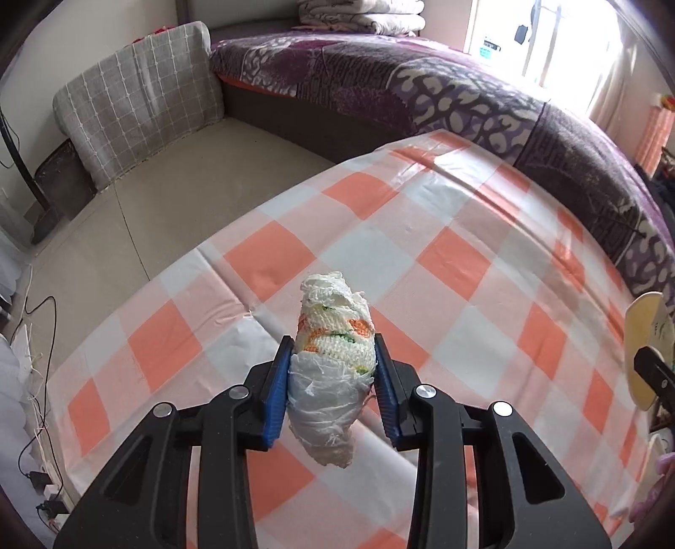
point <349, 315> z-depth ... 4 in.
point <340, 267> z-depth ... 8 in.
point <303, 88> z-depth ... 21 in.
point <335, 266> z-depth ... 8 in.
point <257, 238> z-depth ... 8 in.
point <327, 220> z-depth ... 9 in.
